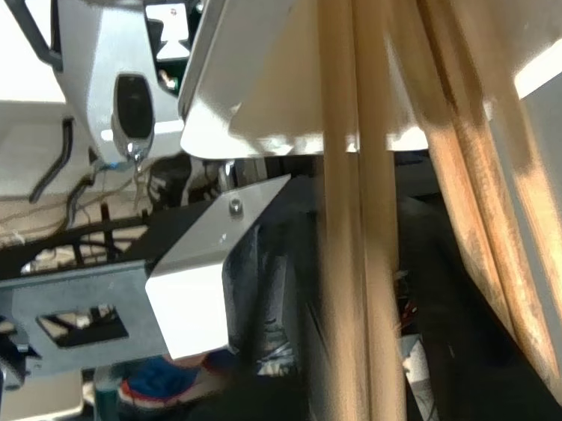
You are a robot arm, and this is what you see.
### Depth reading at the spot at (x=181, y=326), in centimetres?
37.5 cm

### in the picture how much farther away the spot at (x=98, y=175) is than the spot at (x=69, y=337)
Use centimetres.
99.8 cm

### I need to know which of the spot at (x=197, y=227) and the spot at (x=121, y=198) is farther from the camera.
the spot at (x=121, y=198)

### distance from the spot at (x=212, y=246) to the spot at (x=69, y=337), in centimetres?
14.3 cm

### Of the spot at (x=94, y=348) and the spot at (x=212, y=246), which lies nearer to the camera?
the spot at (x=212, y=246)

### The spot at (x=94, y=348) is how far from the spot at (x=98, y=175), in centimetres?
106.5 cm

### So how far is the spot at (x=181, y=326) from the spot at (x=121, y=198), in centimetres?
115.8 cm

